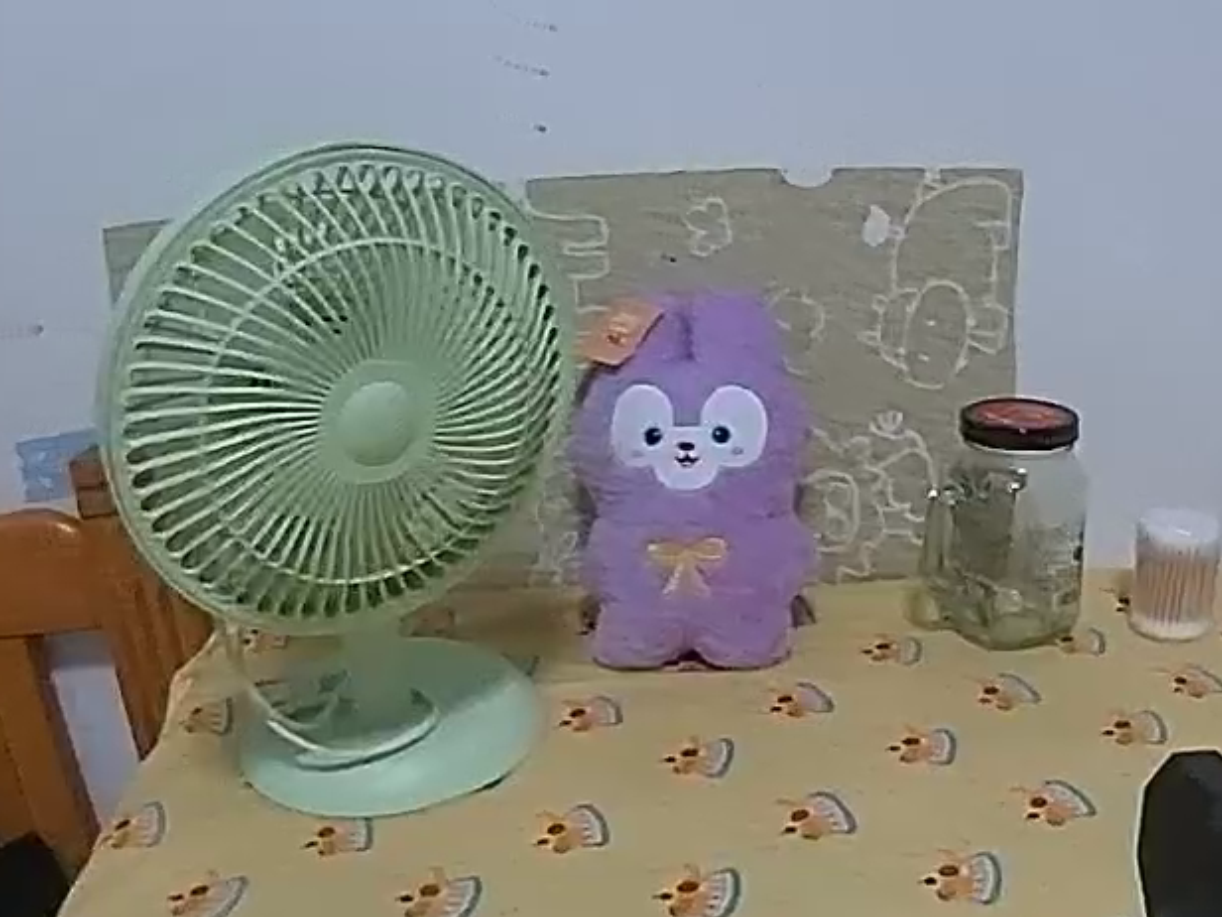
> To increase the gap between the green desk fan and the purple plush bunny by moving only the green desk fan, do I sweep it right or left in the image?
1. left 2. right
1. left
> Once the image is turned upside down by a half-turn rotation, is the purple plush bunny on the left or right of the green desk fan?
1. right 2. left
2. left
